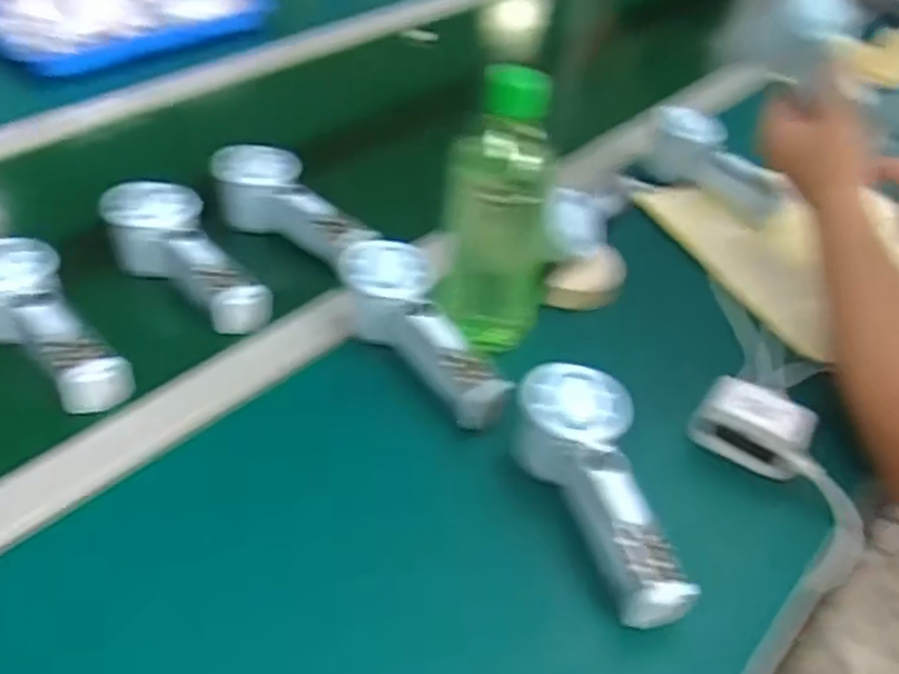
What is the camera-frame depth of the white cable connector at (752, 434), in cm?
51.3
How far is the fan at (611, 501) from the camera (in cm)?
45.0
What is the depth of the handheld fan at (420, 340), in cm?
54.7
